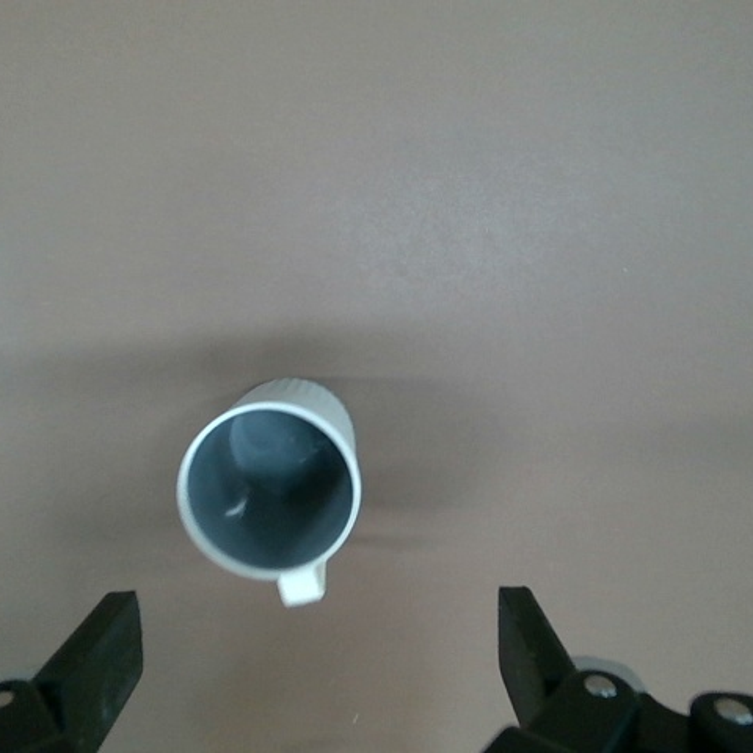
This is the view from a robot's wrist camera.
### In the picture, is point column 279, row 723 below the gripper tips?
Yes.

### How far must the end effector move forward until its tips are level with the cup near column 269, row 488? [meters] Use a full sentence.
For the fingertips to be even with the cup near column 269, row 488, the arm must advance 0.208 meters.

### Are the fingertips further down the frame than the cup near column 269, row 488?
Yes.

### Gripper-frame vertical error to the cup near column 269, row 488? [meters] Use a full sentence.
The gripper's vertical error to the cup near column 269, row 488, expressed in its own frame, is 0.032 meters down.

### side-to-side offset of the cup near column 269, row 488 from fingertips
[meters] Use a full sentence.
Taken left-right from the claw, the cup near column 269, row 488 is located 0.043 meters to the left.

